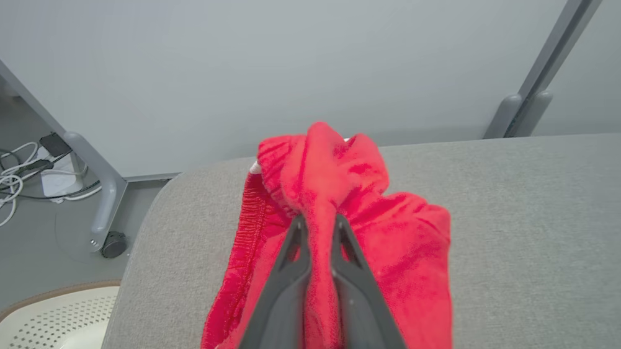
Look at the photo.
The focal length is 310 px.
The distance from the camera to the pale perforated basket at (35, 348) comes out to 576 millimeters.
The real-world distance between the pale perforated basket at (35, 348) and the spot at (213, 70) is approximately 627 millimeters.
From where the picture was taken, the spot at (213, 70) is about 565 millimeters away.
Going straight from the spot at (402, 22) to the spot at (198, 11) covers 323 millimeters.
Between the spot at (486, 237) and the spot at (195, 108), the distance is 564 millimeters.
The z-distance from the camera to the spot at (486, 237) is 304 millimeters.
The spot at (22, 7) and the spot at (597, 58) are 998 millimeters apart.
